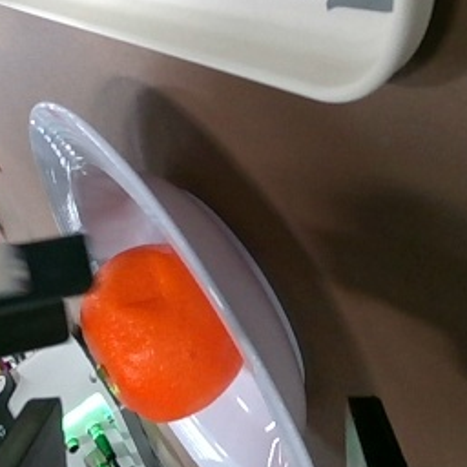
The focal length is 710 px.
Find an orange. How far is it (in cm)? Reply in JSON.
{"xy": [166, 354], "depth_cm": 26.2}
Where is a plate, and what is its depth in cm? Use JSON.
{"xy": [243, 442], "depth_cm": 32.4}
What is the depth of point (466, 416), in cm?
18.9
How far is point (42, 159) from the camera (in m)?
0.33
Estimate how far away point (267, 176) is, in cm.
22.3
